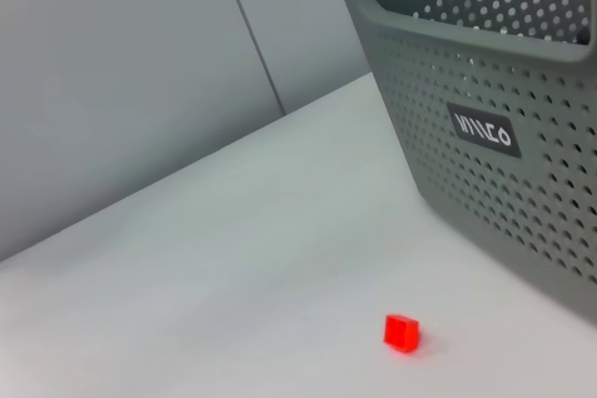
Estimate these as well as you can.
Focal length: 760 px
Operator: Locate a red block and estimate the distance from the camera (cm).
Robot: column 401, row 332, 42 cm
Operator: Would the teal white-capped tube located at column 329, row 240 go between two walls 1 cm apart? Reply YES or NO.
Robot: Teal white-capped tube not found.
